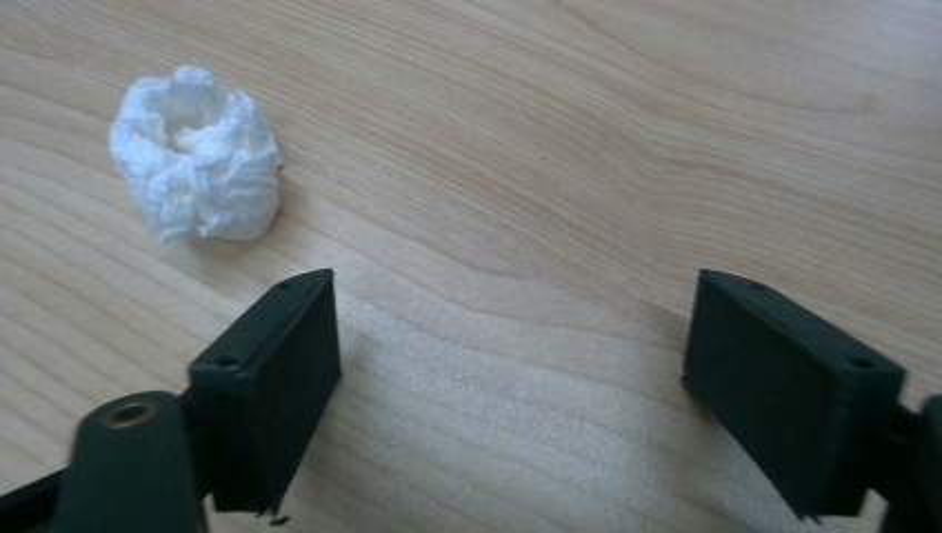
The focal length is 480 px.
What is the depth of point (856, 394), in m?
0.058
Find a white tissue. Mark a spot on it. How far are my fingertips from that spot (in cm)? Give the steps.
Where the fingertips would meet: at (508, 294), depth ≈ 11.2 cm
White tissue: at (194, 149), depth ≈ 10.5 cm
Forward = object depth − fingertip depth = 10.5 − 11.2 = -0.7 cm
Right of the fingertips ≈ -6.9 cm
Down from the fingertips ≈ -3.2 cm
Distance = √(forward² + right² + down²) = √((-0.7)² + (-6.9)² + (-3.2)²) = 7.6 cm
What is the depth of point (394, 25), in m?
0.154
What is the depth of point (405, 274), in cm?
11.6
